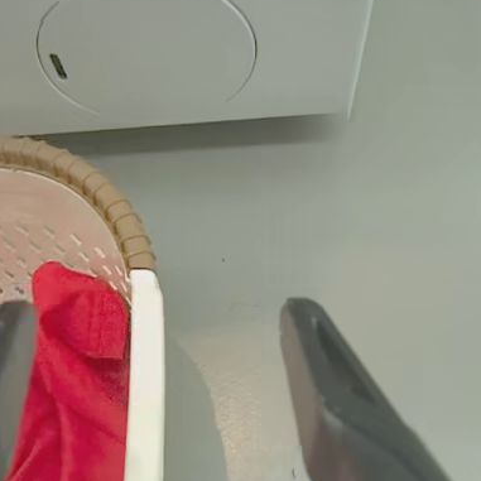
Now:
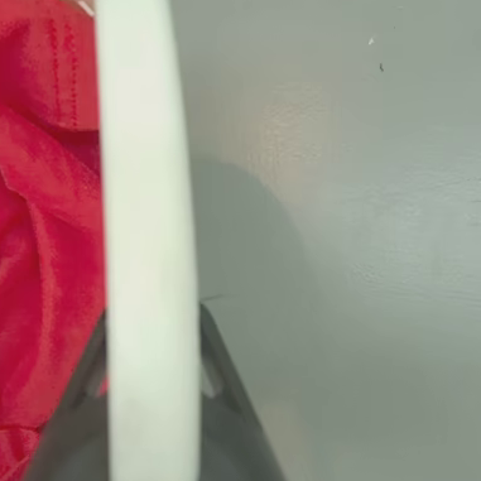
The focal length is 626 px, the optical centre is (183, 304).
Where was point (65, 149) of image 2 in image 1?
[90, 370]
